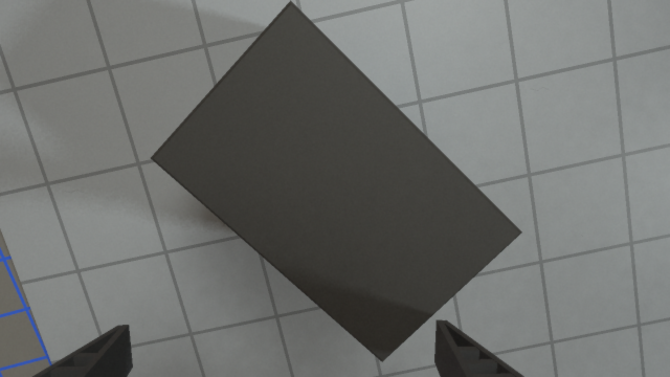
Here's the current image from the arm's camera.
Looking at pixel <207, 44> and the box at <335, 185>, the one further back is pixel <207, 44>.
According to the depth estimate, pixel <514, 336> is 0.239 metres from the camera.
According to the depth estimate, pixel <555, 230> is 0.227 metres from the camera.
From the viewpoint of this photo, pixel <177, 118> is 0.215 metres away.
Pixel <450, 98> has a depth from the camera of 0.214 metres.
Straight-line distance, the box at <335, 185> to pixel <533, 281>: 0.152 metres.
